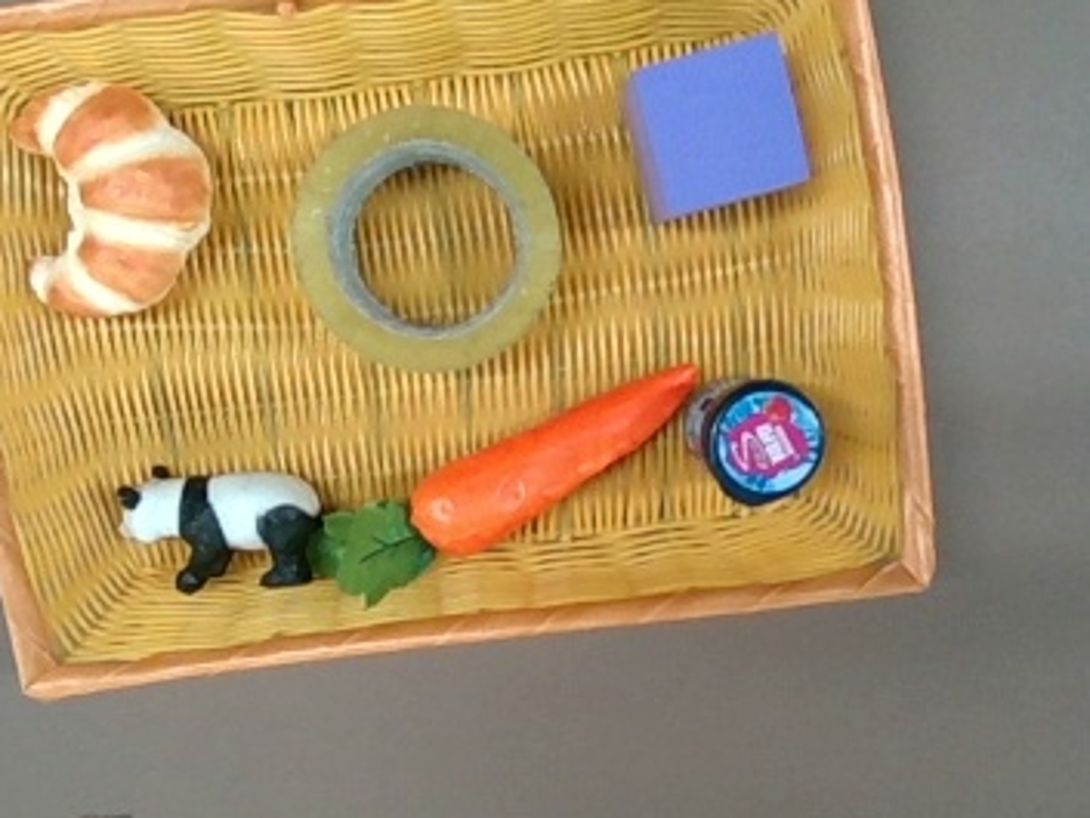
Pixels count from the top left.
A scanner reads this picture one horizontal line at a time, beginning with the top line. Which of the purple cube located at [717, 128] or the carrot located at [489, 492] does it reach first? Answer in JSON.
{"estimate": "the purple cube"}
With the camera turned upside down around its lens axis, which side of the purple cube located at [717, 128] would the croissant located at [134, 168] be on, left or right? Answer in JSON.
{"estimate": "right"}
After flipping this image so left swaps with right, is the purple cube located at [717, 128] on the left or right? Answer in JSON.
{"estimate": "left"}
If the photo is trimmed a little at a time from the bottom, which of the carrot located at [489, 492] or the purple cube located at [717, 128] gets cut off first? Answer in JSON.
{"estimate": "the carrot"}
